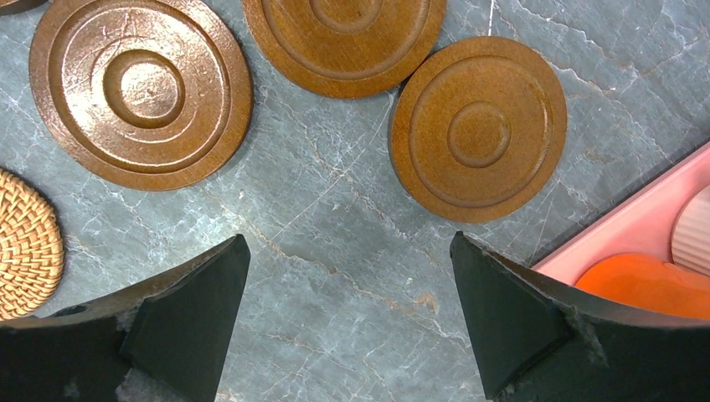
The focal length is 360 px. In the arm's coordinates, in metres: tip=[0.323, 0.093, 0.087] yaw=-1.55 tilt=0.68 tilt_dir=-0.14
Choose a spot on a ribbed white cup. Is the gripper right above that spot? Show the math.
Ribbed white cup: pixel (691, 230)
Spot straight below the gripper: (333, 201)
Error right in the picture ~ 0.238 m
Error up in the picture ~ -0.022 m
Picture right, in the arm's axes = (cos(yaw), sin(yaw)) = (cos(-1.55), sin(-1.55)) = (0.021, -1.000)
Picture up, in the arm's axes = (-sin(yaw), cos(yaw)) = (1.000, 0.021)
Move = error right * picture right + error up * picture up = 0.238 * (0.021, -1.000) + (-0.022) * (1.000, 0.021) = (-0.017, -0.238) m
New position = tip + move = (0.323, 0.093) + (-0.017, -0.238) = (0.306, -0.145) m
Distance to move = sqrt((-0.017)**2 + (-0.238)**2) = 0.239 m
Lined up (within 0.02 m)? 0.239 >= 0.02, so no
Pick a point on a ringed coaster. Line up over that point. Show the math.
Ringed coaster: pixel (346, 46)
Spot straight below the gripper: (333, 201)
Error right in the picture ~ 0.007 m
Error up in the picture ~ 0.089 m
Picture right, in the arm's axes = (cos(yaw), sin(yaw)) = (cos(-1.55), sin(-1.55)) = (0.021, -1.000)
Picture up, in the arm's axes = (-sin(yaw), cos(yaw)) = (1.000, 0.021)
Move = error right * picture right + error up * picture up = 0.007 * (0.021, -1.000) + 0.089 * (1.000, 0.021) = (0.089, -0.005) m
New position = tip + move = (0.323, 0.093) + (0.089, -0.005) = (0.412, 0.088) m
Distance to move = sqrt(0.089**2 + (-0.005)**2) = 0.089 m
Lined up already (within 0.02 m)? 0.089 >= 0.02, so no
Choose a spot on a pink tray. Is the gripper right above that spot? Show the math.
Pink tray: pixel (635, 229)
Spot straight below the gripper: (333, 201)
Error right in the picture ~ 0.213 m
Error up in the picture ~ -0.025 m
Picture right, in the arm's axes = (cos(yaw), sin(yaw)) = (cos(-1.55), sin(-1.55)) = (0.021, -1.000)
Picture up, in the arm's axes = (-sin(yaw), cos(yaw)) = (1.000, 0.021)
Move = error right * picture right + error up * picture up = 0.213 * (0.021, -1.000) + (-0.025) * (1.000, 0.021) = (-0.021, -0.214) m
New position = tip + move = (0.323, 0.093) + (-0.021, -0.214) = (0.302, -0.121) m
Distance to move = sqrt((-0.021)**2 + (-0.214)**2) = 0.215 m
Lined up (within 0.02 m)? 0.215 >= 0.02, so no
